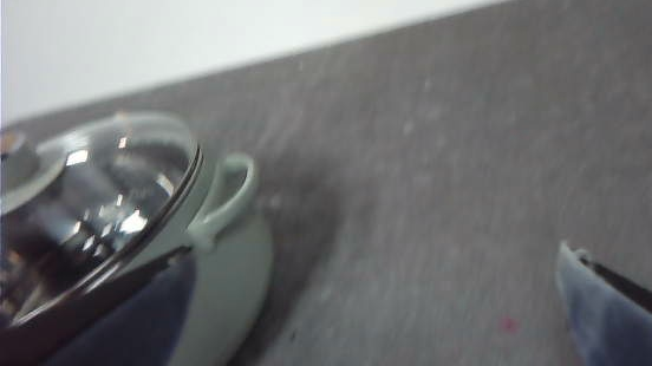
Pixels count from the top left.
Input: how much do we shift the wrist sideways to center the fingers on the pot at (119,175)
Output: 217 millimetres to the left or so.
Input: Along the approach direction, how far must the gripper still advance to reach the pot at (119,175)?
Output: That'd be 294 millimetres.
